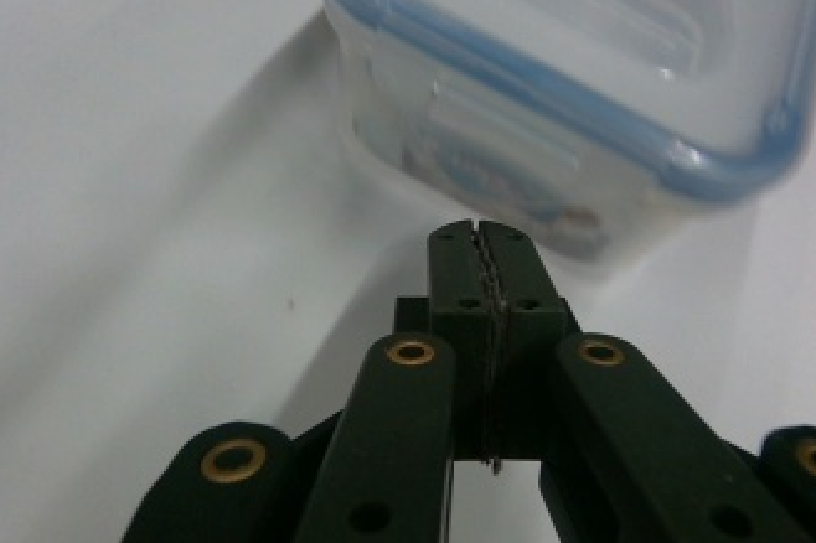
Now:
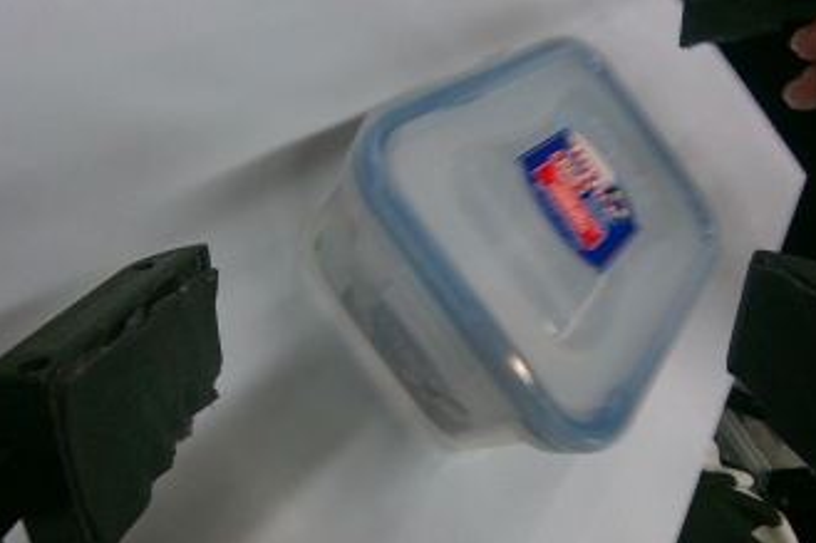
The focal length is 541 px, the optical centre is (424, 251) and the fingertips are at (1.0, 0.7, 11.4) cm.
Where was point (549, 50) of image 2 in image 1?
out of view
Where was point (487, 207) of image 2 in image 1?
out of view
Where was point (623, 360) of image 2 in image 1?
[768, 68]
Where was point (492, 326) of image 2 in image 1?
[580, 90]
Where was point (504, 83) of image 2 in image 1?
out of view
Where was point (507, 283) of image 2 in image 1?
[582, 42]
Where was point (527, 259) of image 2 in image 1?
[591, 5]
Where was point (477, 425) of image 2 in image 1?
[615, 231]
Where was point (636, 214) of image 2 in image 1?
out of view
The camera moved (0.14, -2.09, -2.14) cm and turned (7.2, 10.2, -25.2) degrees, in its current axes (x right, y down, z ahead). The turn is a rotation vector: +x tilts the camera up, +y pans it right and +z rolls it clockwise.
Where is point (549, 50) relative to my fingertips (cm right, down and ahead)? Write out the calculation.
Match in image 1: out of view, so can't triangulate
Depth by eye ≈ 16.9 cm
Right of the camera = (x − centre x) × depth / focal length = (549 − 424) × 16.9 / 541 = 3.9 cm
Down from the camera = (y − centre y) × depth / focal length = (50 − 251) × 16.9 / 541 = -6.3 cm
From the fingertips = (right, down, depth) − fingertips = (3.9, -6.3, 16.9) − (1.0, 0.7, 11.4) = (2.9, -7.0, 5.5) cm
Between the fingers? no
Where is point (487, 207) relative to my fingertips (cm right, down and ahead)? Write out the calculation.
Match in image 1: out of view, so can't triangulate
Depth by eye ≈ 12.4 cm
Right of the camera = (x − centre x) × depth / focal length = (487 − 424) × 12.4 / 541 = 1.4 cm
Down from the camera = (y − centre y) × depth / focal length = (207 − 251) × 12.4 / 541 = -1.0 cm
From the fingertips = (right, down, depth) − fingertips = (1.4, -1.0, 12.4) − (1.0, 0.7, 11.4) = (0.4, -1.7, 1.0) cm
Between the fingers? no
